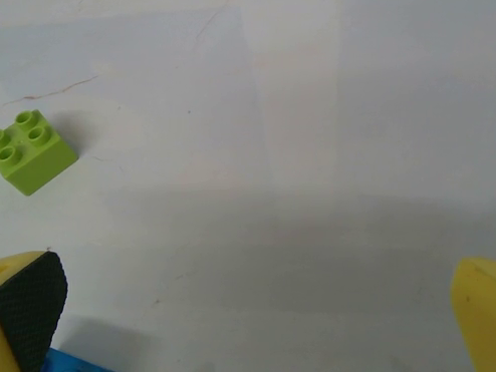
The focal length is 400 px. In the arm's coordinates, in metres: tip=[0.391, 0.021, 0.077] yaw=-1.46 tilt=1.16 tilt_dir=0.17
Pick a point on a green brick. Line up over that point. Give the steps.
Green brick: pixel (28, 152)
Going straight down, the gripper lands at: (280, 336)
Offset right in the image ≈ -0.121 m
Offset up in the image ≈ 0.082 m
Image right, in the arm's axes = (cos(yaw), sin(yaw)) = (cos(-1.46), sin(-1.46)) = (0.111, -0.994)
Image up, in the arm's axes = (-sin(yaw), cos(yaw)) = (0.994, 0.111)
Move = offset right × image right + offset up × image up = -0.121 × (0.111, -0.994) + 0.082 × (0.994, 0.111) = (0.068, 0.129) m
Goal = tip + move = (0.391, 0.021) + (0.068, 0.129) = (0.459, 0.150) m
Length of the move = √(0.068² + 0.129²) = 0.146 m
Lined up to begin with (within 0.02 m)? 0.146 ≥ 0.02, so no
